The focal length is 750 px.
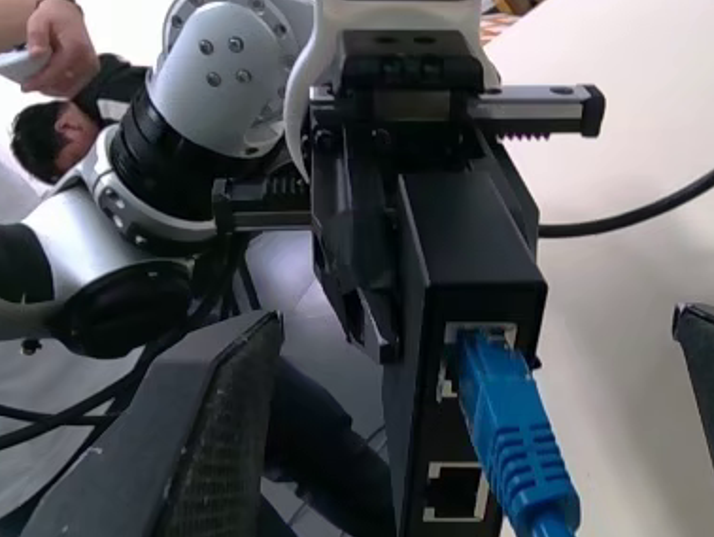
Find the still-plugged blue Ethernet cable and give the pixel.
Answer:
(518, 445)

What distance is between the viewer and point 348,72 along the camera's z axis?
174 mm

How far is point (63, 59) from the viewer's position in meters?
0.889

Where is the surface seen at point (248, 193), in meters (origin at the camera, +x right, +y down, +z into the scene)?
(-0.031, -0.021, 0.216)

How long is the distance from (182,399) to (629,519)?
218 millimetres

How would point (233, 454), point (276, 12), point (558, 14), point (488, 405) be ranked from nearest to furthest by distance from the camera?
1. point (233, 454)
2. point (488, 405)
3. point (276, 12)
4. point (558, 14)

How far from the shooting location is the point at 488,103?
180mm

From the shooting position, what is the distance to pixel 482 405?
0.116 metres

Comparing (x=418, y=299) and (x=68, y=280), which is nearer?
(x=418, y=299)

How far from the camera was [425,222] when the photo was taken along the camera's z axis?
0.142 meters

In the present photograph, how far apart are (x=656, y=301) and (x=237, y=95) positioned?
0.618 feet

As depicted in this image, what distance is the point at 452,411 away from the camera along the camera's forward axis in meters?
0.139

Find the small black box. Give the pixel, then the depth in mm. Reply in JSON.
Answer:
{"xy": [463, 316], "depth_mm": 129}

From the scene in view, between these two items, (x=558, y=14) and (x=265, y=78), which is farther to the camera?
(x=558, y=14)

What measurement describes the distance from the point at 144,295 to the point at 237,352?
0.262m

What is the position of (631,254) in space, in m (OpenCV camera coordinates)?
(0.125, -0.006, 0.333)

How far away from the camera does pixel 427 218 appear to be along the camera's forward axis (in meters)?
0.143

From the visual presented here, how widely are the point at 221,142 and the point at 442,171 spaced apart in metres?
0.152

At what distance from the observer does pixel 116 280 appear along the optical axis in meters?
0.327
